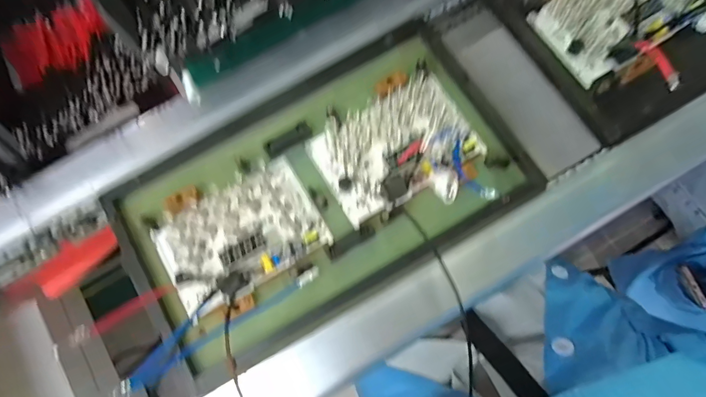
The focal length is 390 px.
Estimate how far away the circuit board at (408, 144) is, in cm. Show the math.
Endpoints: (334, 196), (461, 113)
Physical size ~ 13.6 cm
Size in pixels = sqrt((461 - 334)**2 + (196 - 113)**2) = 152 px
Distance from the camera = focal length * physical size / size in pixels = 390 * 13.6 / 152 = 34.9 cm
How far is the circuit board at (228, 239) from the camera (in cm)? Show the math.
Endpoints: (167, 273), (310, 195)
Physical size ~ 14.1 cm
Size in pixels = sqrt((310 - 167)**2 + (273 - 195)**2) = 163 px
Distance from the camera = focal length * physical size / size in pixels = 390 * 14.1 / 163 = 33.7 cm
